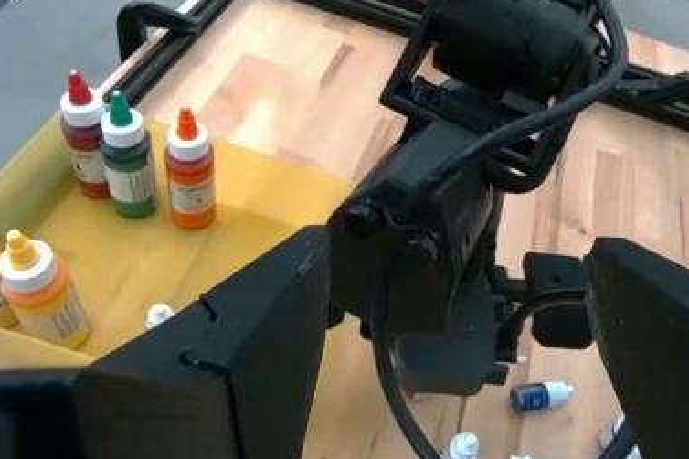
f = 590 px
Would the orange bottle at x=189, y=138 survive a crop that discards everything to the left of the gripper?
No
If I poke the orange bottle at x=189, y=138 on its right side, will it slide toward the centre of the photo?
No
